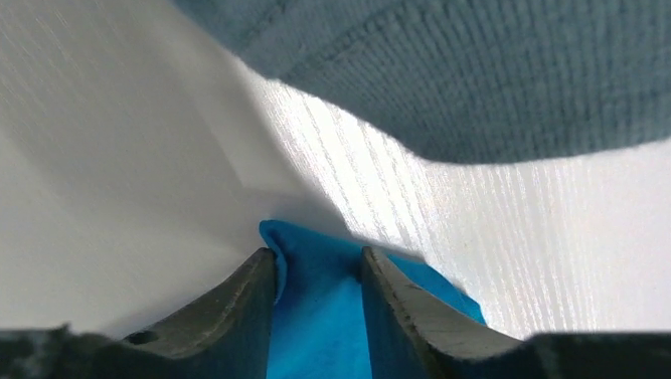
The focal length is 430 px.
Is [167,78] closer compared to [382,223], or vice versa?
[167,78]

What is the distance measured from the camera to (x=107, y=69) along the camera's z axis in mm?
120

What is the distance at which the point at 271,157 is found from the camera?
142 millimetres

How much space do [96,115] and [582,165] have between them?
0.181 metres

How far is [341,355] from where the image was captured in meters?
0.169

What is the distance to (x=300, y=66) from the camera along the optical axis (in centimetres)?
5.2

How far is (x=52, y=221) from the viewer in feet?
0.422

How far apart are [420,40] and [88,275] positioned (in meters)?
0.137

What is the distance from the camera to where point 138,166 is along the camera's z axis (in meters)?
0.131

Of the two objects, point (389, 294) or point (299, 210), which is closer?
point (389, 294)

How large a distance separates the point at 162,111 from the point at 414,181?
90 mm

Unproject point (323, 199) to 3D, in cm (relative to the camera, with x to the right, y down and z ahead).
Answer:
(-0.4, 0.4, 15.3)

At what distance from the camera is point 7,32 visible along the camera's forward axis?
111 mm

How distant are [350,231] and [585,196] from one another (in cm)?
10.6

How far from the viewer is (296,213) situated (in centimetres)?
15.1

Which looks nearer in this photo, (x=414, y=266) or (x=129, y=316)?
(x=129, y=316)

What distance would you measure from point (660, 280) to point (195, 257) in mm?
228

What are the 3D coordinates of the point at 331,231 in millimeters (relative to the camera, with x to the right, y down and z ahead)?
(-2, 15, 158)

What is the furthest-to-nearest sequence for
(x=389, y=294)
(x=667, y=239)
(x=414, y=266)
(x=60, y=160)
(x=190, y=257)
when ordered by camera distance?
(x=667, y=239), (x=414, y=266), (x=190, y=257), (x=60, y=160), (x=389, y=294)

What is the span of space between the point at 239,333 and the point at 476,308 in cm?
13.9

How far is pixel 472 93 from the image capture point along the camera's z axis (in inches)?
1.79

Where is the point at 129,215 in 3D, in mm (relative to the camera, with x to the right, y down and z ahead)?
(-66, 8, 135)

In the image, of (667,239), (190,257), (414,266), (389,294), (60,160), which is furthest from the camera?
(667,239)
